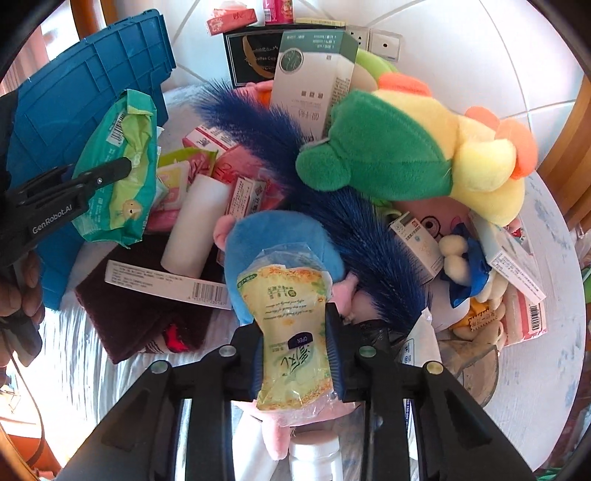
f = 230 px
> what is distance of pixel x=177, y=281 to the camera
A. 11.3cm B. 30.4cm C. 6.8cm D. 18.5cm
D
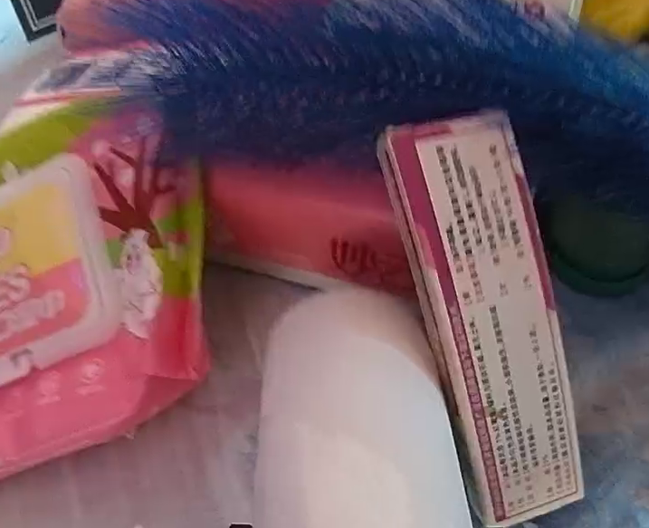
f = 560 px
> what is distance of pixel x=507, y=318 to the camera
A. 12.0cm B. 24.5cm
A
